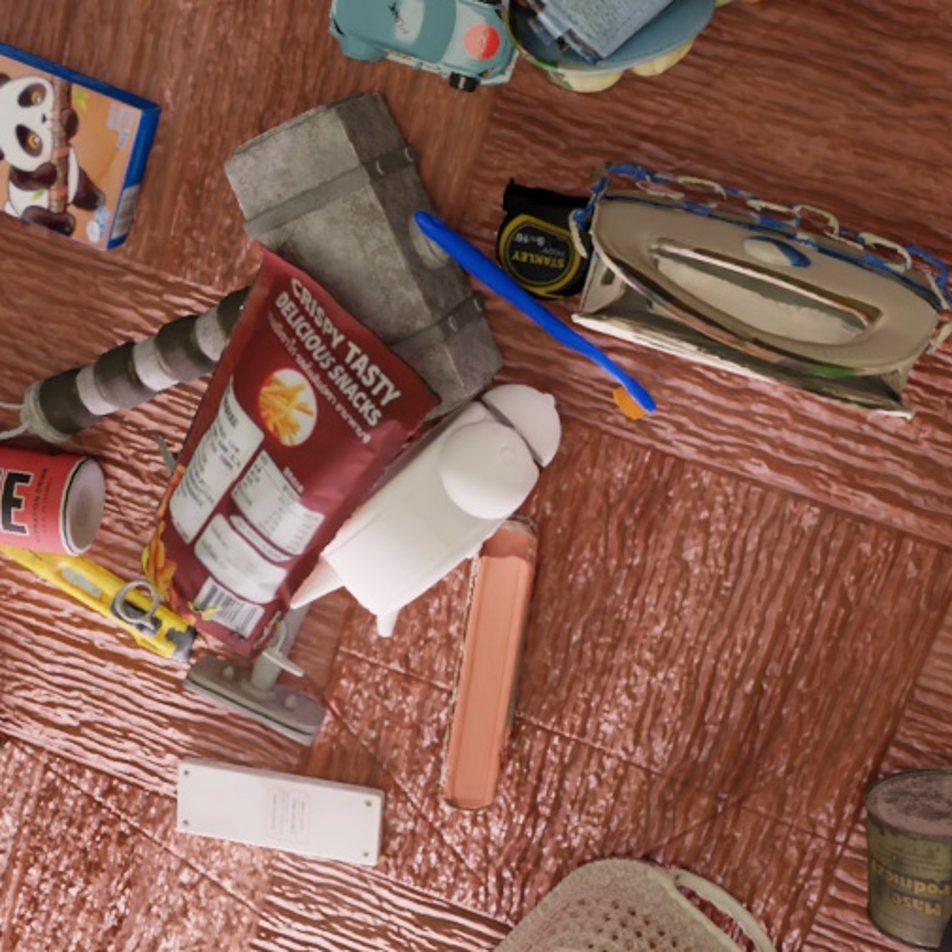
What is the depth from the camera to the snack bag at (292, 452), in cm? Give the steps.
Edge pixels: (360, 322), (155, 589)
Physical span across the view ~ 18.0 cm
Apparent span = sqrt((360 - 155)**2 + (589 - 322)**2) = 337 px
Focal length ~ 1730 px
Depth = focal length * physical span / apparent span = 1730 * 18.0 / 337 = 92.4 cm
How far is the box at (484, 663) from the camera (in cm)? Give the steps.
Edge pixels: (512, 519), (467, 810)
Physical span across the view ~ 17.5 cm
Apparent span = sqrt((512 - 467)**2 + (810 - 519)**2) = 294 px
Depth = focal length * physical span / apparent span = 1730 * 17.5 / 294 = 103.0 cm
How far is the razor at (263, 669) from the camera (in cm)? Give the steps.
Edge pixels: (193, 659), (312, 745)
Physical span across the view ~ 9.0 cm
Apparent span = sqrt((312 - 193)**2 + (745 - 659)**2) = 147 px
Depth = focal length * physical span / apparent span = 1730 * 9.0 / 147 = 105.9 cm
